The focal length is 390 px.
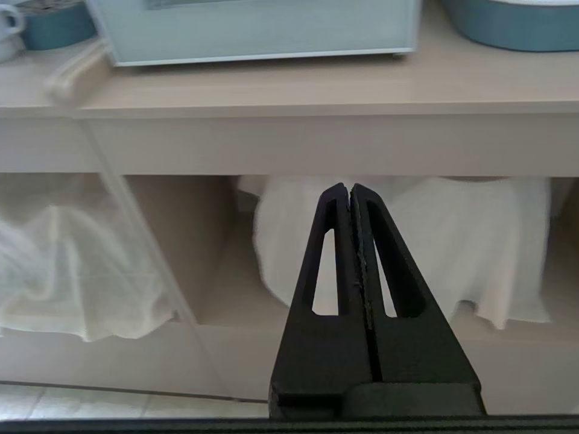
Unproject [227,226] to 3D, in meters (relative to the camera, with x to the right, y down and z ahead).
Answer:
(-0.147, 0.021, 0.966)

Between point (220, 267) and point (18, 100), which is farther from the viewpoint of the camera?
point (220, 267)

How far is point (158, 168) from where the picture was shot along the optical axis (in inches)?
21.04

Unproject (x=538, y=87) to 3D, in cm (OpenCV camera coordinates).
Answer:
(26.8, -14.0, 40.2)

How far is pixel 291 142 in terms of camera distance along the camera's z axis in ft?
1.532

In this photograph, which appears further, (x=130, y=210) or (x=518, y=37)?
(x=130, y=210)

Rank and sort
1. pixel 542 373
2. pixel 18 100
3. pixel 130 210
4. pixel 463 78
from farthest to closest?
1. pixel 542 373
2. pixel 130 210
3. pixel 18 100
4. pixel 463 78

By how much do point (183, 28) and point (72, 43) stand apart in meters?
0.284

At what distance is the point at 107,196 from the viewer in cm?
81.0

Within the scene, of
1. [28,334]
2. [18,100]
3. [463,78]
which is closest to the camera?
[463,78]

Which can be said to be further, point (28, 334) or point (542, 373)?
point (28, 334)

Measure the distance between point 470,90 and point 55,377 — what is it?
124.8cm

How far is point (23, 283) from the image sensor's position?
90.7 cm

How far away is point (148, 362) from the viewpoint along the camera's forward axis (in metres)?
0.979

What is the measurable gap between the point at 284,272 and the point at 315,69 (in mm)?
406

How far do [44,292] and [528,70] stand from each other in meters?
0.974

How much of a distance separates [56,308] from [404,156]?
2.633ft

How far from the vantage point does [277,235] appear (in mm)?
714

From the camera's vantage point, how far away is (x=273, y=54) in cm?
48.7

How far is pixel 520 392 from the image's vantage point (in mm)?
849

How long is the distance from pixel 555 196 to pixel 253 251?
2.370 feet

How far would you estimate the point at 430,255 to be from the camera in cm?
67.7

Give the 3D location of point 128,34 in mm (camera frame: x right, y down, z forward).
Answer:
(-197, -224, 495)
